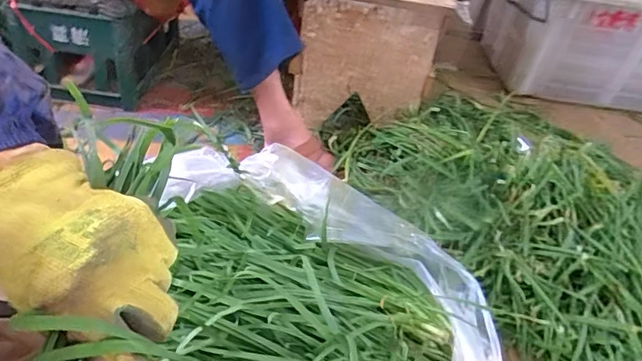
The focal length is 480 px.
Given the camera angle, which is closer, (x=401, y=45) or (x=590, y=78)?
(x=401, y=45)

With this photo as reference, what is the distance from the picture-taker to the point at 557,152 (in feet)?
3.039

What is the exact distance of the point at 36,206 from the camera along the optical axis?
249 millimetres

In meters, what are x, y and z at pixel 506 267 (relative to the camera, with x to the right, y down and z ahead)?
(0.296, 0.139, 0.788)

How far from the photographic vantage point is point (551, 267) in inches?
31.70

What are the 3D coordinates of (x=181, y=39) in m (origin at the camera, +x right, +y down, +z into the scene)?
(-0.418, -0.423, 1.388)

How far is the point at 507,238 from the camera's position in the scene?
0.814 metres

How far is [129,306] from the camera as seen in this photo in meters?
0.243

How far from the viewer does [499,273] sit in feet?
2.601

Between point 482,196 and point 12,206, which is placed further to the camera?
point 482,196

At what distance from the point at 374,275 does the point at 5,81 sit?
0.508 meters

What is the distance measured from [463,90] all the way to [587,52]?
0.331 meters

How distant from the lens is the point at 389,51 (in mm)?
1016

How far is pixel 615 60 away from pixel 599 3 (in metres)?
0.183

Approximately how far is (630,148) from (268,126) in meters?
1.016

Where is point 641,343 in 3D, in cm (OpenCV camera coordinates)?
(47.3, 24.0, 74.2)

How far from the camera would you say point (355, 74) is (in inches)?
41.31

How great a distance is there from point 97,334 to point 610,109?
152.0 cm

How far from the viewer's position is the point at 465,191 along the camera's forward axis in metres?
0.813

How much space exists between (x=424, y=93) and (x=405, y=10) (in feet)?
0.655

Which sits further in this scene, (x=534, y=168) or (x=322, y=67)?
(x=322, y=67)

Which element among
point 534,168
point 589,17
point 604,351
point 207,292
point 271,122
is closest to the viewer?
point 207,292

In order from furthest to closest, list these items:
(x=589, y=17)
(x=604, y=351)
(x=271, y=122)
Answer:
(x=589, y=17), (x=271, y=122), (x=604, y=351)
